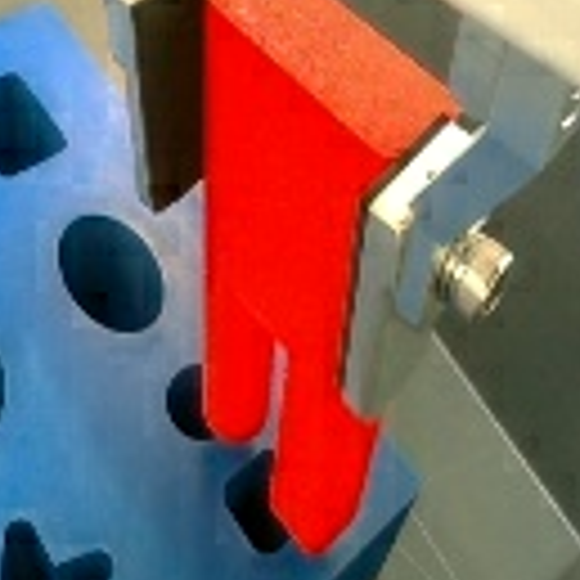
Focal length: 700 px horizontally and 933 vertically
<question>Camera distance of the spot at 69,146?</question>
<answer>270 mm</answer>
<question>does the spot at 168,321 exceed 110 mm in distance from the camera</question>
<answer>yes</answer>
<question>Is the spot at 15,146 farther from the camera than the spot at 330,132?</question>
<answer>yes</answer>
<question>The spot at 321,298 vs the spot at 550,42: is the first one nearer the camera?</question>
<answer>no</answer>
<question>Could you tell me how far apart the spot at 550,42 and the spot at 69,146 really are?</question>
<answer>224 mm</answer>
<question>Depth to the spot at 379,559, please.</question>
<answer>233 mm</answer>
